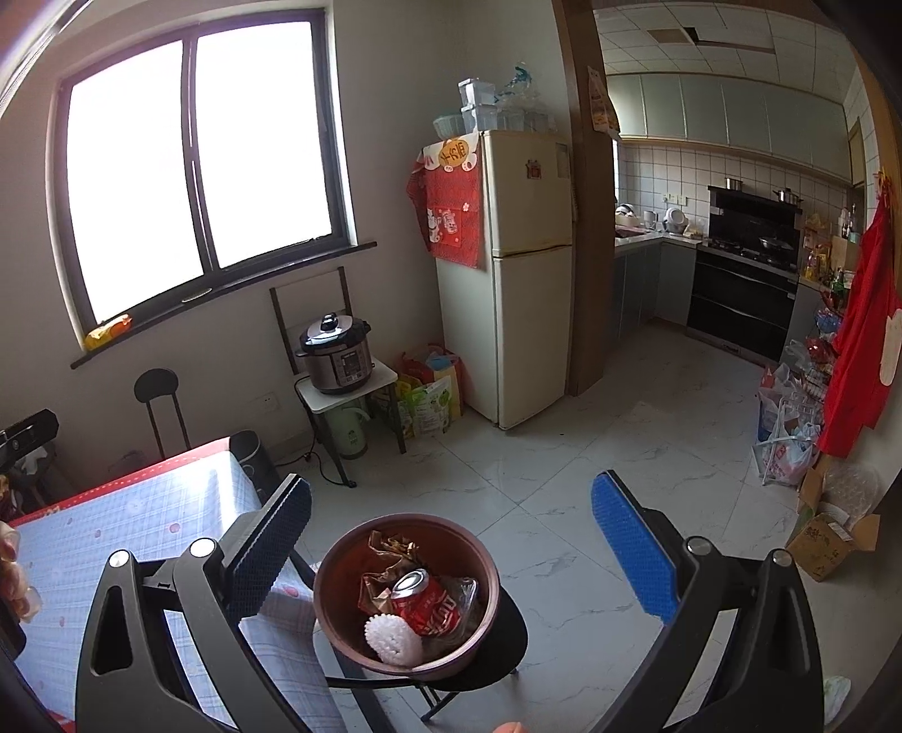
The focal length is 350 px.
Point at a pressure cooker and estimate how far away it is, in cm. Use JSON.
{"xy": [339, 356], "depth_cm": 125.0}
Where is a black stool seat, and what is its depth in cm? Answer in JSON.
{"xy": [505, 626], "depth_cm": 53.8}
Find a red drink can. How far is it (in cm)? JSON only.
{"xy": [423, 604], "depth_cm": 40.0}
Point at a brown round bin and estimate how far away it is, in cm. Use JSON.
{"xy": [339, 598], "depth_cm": 42.8}
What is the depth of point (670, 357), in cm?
216.8
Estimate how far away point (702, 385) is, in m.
1.843
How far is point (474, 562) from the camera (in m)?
0.455
